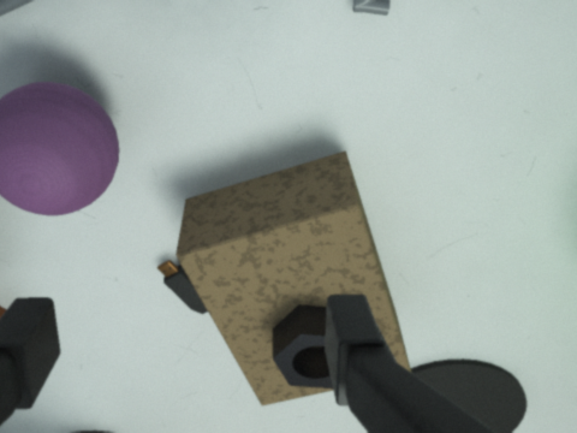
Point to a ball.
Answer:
[48, 148]

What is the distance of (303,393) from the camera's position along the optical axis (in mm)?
287

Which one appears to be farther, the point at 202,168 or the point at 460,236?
the point at 460,236

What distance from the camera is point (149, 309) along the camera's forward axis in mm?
306

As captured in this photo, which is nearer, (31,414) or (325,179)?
(325,179)

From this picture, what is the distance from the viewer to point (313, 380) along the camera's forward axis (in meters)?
0.254

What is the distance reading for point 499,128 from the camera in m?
0.252

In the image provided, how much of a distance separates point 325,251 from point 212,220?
4.8cm

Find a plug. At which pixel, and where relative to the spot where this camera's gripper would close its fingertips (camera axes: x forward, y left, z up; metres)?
(182,285), offset (0.150, 0.029, -0.008)

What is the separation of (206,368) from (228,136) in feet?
0.489

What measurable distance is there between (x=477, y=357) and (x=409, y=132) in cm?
15.2

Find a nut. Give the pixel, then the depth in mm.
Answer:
(297, 337), 238 mm

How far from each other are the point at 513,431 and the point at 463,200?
186 mm

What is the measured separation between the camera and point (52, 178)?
0.658 feet

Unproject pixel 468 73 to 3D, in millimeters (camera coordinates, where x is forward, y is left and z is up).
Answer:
(237, -70, 56)

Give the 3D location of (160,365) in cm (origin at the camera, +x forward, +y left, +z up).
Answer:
(33.2, 7.2, -8.3)

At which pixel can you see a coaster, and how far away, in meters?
(479,390), 0.347 meters

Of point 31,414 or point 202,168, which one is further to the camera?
point 31,414

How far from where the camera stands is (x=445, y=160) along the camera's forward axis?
0.260 metres

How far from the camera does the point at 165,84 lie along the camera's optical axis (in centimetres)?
23.4

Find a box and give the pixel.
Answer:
[283, 261]

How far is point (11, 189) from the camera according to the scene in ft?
0.665
